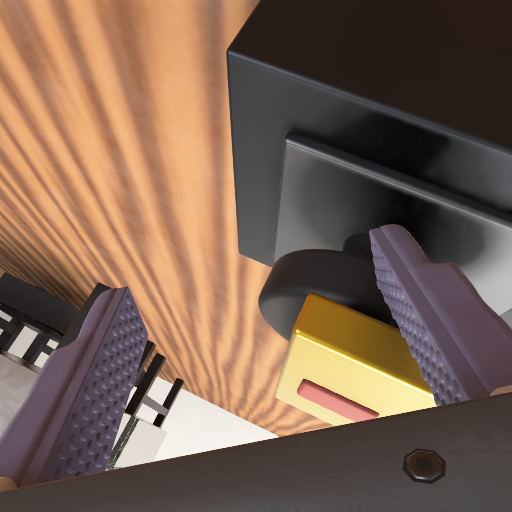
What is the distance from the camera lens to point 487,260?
0.179 m

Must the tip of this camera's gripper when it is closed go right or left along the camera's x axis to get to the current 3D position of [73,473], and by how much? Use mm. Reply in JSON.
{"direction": "left", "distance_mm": 37}

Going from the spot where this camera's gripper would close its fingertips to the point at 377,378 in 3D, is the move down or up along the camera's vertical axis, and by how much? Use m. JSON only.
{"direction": "down", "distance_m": 0.025}

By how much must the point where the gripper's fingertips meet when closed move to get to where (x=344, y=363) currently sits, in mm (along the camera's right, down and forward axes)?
(26, 21, -17)

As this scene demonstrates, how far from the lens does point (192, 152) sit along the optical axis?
1.312 feet

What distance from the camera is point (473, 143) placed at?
14.2 cm

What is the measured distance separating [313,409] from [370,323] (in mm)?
110

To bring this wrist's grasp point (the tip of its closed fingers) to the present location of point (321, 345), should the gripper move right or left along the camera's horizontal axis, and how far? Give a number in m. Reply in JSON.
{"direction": "right", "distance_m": 0.019}

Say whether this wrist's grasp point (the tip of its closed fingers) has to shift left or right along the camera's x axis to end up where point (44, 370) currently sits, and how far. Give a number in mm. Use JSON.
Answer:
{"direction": "left", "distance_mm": 51}

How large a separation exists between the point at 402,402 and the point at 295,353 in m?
0.035

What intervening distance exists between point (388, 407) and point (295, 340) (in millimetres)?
46

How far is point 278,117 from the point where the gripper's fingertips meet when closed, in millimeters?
62

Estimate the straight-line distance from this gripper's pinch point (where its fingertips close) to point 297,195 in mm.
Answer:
60

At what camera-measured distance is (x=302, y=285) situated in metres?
0.170

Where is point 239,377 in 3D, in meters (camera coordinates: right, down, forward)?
(-0.047, 0.343, 1.347)

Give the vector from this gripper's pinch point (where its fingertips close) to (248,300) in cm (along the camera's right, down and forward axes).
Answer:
(-1.0, 5.5, 53.4)

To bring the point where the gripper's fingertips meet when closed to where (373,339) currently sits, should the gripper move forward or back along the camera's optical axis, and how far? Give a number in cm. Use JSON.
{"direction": "back", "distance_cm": 2.1}

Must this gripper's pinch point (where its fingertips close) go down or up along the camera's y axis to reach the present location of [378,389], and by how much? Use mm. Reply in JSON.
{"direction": "down", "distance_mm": 31}

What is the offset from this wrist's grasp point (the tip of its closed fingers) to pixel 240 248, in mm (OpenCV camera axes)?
(-9, -14, 138)

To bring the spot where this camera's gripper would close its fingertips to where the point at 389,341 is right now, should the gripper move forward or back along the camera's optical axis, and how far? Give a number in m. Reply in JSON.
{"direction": "back", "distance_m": 0.022}
